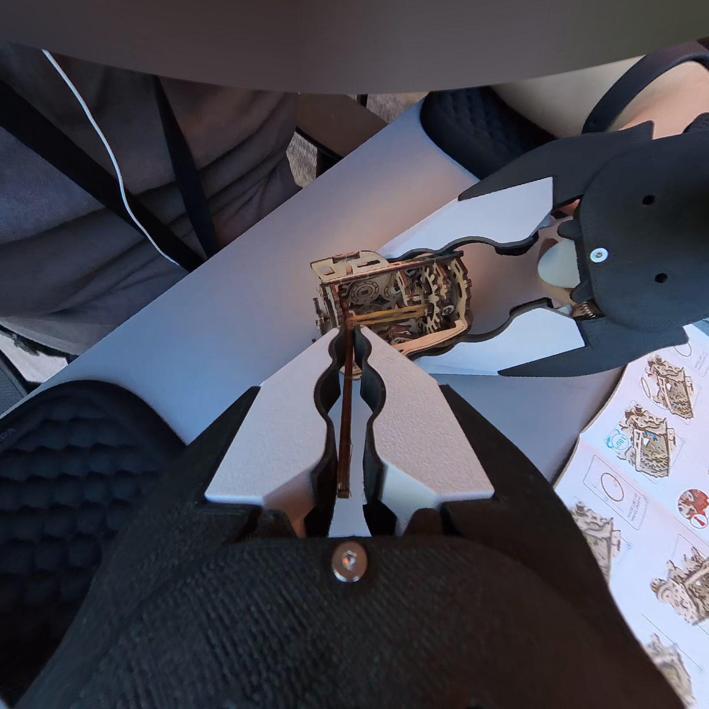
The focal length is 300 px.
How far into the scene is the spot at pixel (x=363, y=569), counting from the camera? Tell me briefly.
50 millimeters.
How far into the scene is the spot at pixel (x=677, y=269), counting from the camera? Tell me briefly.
115 millimeters.
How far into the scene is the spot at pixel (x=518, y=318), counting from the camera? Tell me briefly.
149 millimeters.
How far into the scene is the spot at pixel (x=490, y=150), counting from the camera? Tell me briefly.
269 millimeters.
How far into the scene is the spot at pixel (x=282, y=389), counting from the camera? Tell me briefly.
94 millimeters.
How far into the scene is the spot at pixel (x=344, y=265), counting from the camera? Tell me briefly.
161 millimeters.
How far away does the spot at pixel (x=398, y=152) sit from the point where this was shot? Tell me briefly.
The camera is 285 millimeters from the spot at pixel (x=398, y=152).
